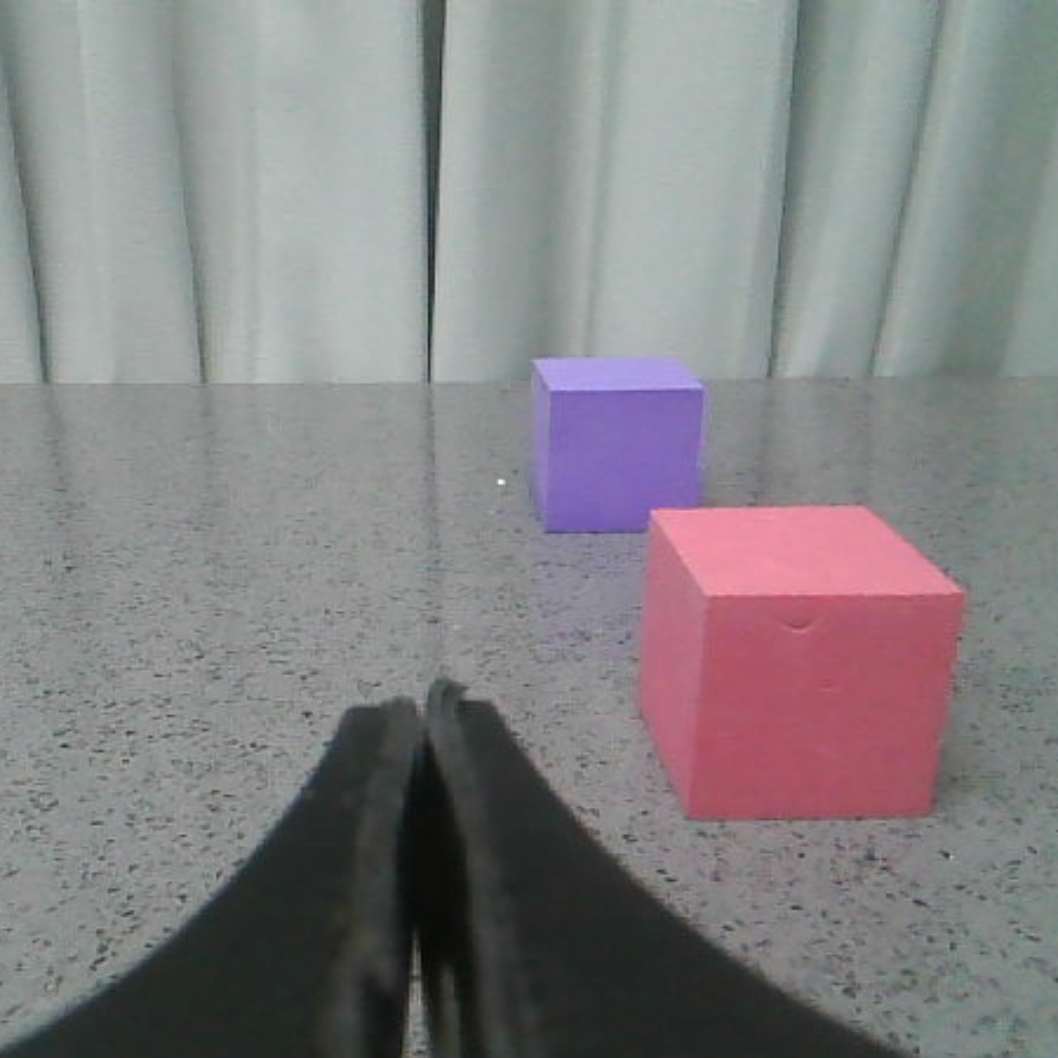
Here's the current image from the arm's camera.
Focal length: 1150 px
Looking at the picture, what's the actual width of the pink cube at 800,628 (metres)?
0.081 m
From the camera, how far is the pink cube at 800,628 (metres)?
0.266 m
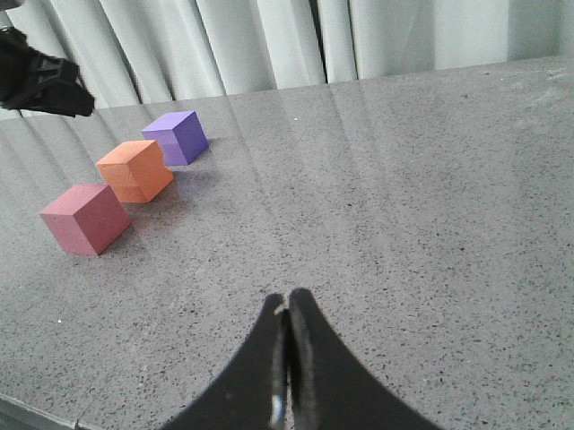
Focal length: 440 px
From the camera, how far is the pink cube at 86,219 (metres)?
0.481 m
